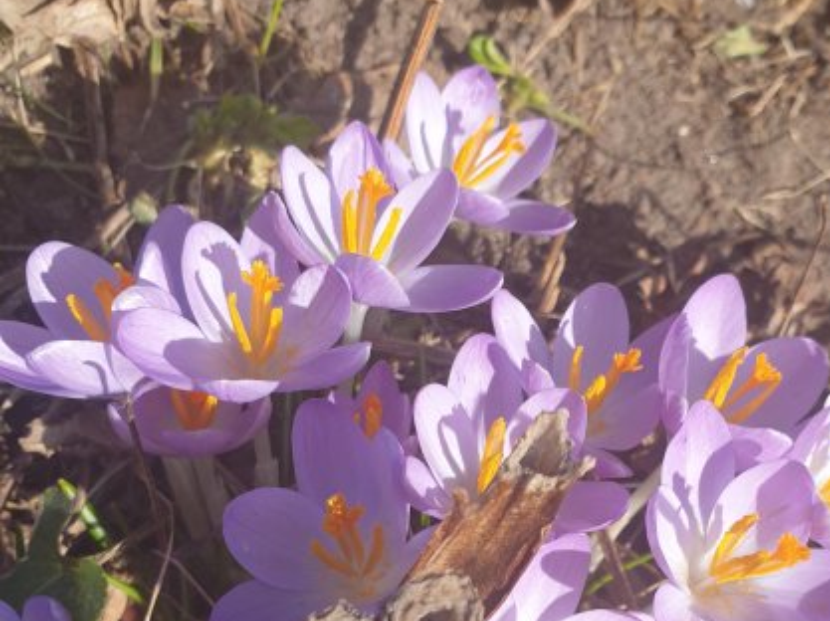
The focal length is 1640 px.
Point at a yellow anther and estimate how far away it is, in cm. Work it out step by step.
Position in the image: (259, 315)
Edges: (255, 367), (259, 259)
Apparent span = √((259 - 255)² + (367 - 259)²) = 108 px
Physical span ≈ 2.1 cm
Depth = focal length · physical span / apparent span = 1640 · 2.1 / 108 = 31.9 cm
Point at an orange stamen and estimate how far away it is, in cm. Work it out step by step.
Position in the image: (755, 560)
Edges: (711, 558), (807, 550)
Apparent span = √((807 - 711)² + (558 - 550)²) = 96 px
Physical span ≈ 1.9 cm
Depth = focal length · physical span / apparent span = 1640 · 1.9 / 96 = 32.5 cm
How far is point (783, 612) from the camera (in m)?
0.33
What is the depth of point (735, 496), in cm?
32.9
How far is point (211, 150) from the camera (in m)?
0.41
